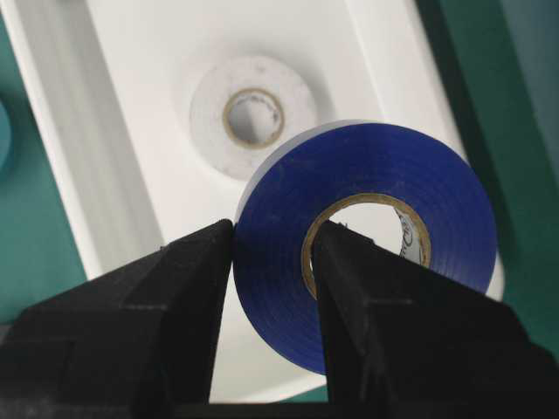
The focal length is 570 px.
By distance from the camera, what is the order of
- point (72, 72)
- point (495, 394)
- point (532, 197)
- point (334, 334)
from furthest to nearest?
point (532, 197) → point (72, 72) → point (334, 334) → point (495, 394)

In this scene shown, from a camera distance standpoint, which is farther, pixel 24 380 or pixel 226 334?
pixel 226 334

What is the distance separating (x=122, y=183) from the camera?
0.346 m

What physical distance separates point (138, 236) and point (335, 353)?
241 mm

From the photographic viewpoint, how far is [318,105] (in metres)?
0.362

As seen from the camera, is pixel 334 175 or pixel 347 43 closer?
pixel 334 175

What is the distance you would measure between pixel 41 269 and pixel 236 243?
239 mm

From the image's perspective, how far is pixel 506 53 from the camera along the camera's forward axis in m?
0.378

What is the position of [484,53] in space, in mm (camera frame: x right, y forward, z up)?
(138, 376, 109)

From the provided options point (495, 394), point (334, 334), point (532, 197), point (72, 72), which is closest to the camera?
point (495, 394)

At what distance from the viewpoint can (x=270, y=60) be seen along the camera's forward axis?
13.39 inches

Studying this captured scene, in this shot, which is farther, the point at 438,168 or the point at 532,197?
the point at 532,197

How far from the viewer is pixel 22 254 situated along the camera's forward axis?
0.340 metres

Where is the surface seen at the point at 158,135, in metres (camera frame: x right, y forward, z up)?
(-0.073, 0.350, 0.050)

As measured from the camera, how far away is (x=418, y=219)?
0.148m

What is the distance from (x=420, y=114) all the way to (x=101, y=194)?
0.195m

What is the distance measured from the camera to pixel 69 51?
0.342 meters

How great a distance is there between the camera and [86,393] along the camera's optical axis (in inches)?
3.05

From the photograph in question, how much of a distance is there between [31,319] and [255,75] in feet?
0.897

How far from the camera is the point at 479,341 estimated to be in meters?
0.080

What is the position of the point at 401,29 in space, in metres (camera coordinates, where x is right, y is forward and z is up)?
(0.074, 0.339, 0.112)

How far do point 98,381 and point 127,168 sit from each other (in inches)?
11.12

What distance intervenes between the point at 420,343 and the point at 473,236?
0.079m
